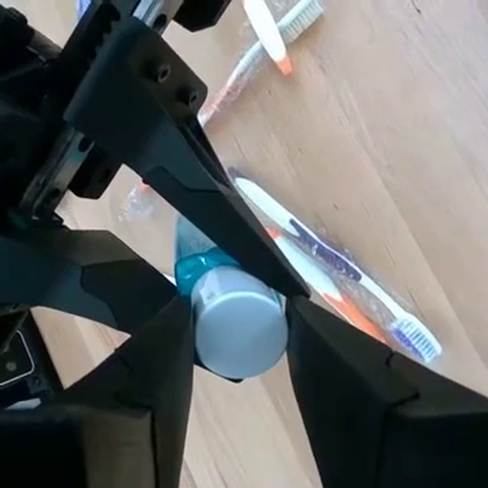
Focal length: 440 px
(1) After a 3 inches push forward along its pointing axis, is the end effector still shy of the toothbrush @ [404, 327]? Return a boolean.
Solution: true
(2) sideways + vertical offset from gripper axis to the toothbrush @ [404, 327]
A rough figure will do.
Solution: right: 5 inches / down: 4 inches
